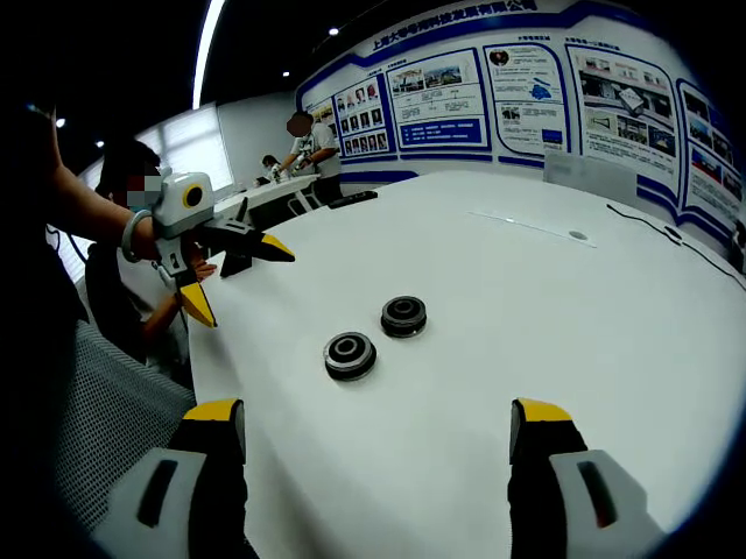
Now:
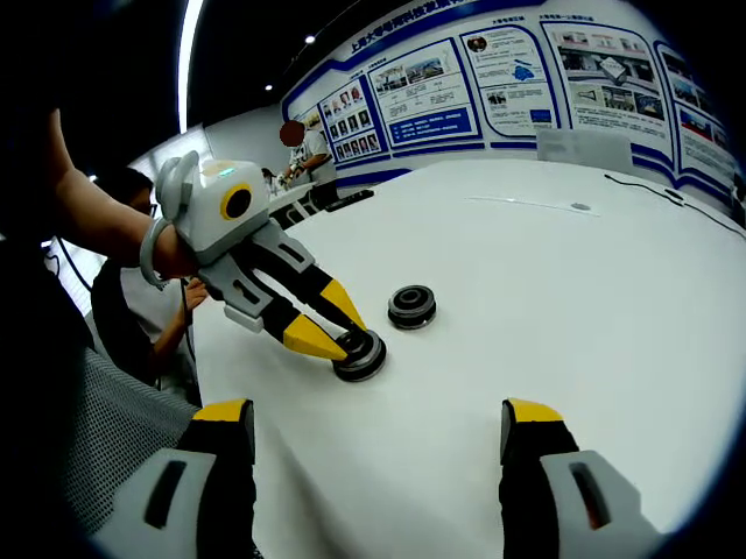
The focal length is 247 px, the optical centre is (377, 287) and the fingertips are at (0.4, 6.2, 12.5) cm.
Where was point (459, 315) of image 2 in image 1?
[448, 328]
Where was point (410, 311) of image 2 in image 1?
[402, 321]
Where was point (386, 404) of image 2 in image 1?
[376, 408]
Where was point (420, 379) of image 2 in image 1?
[407, 385]
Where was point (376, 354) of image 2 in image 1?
[367, 357]
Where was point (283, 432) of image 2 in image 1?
[272, 429]
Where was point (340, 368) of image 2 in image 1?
[331, 367]
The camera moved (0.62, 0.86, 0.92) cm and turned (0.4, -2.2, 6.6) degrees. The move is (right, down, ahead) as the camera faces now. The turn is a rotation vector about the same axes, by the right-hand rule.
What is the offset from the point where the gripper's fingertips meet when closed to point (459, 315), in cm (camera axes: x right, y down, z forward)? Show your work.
Match in image 1: (448, 328)
Lens distortion: small
With the camera's turn undone = (448, 328) rotated by (-0.4, 2.2, -6.6) degrees = (463, 321)
Shift in y = 321 - 315 = 6 px, too small to triangulate
Depth ≈ 21.0 cm
Right of the camera ≈ 7.3 cm
Down from the camera ≈ 2.5 cm
Offset = (right, down, depth) - fingertips = (7.3, 2.5, 21.0) - (0.4, 6.2, 12.5) = (6.9, -3.7, 8.5) cm
If I closed now, would that point be between the fingertips? no
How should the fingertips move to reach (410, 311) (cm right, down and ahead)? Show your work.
Match in image 1: (402, 321)
Lens distortion: small
With the camera's turn undone = (402, 321) rotated by (-0.4, 2.2, -6.6) degrees = (416, 319)
Shift in y = 319 - 311 = 8 px, too small to triangulate
Depth ≈ 20.5 cm
Right of the camera = (x - centre x) × depth / focal length = (410 - 377) × 20.5 / 247 = 2.7 cm
Down from the camera = (y - centre y) × depth / focal length = (311 - 287) × 20.5 / 247 = 2.0 cm
Offset = (right, down, depth) - fingertips = (2.7, 2.0, 20.5) - (0.4, 6.2, 12.5) = (2.3, -4.2, 8.0) cm
If I closed now, would that point be between the fingertips? no
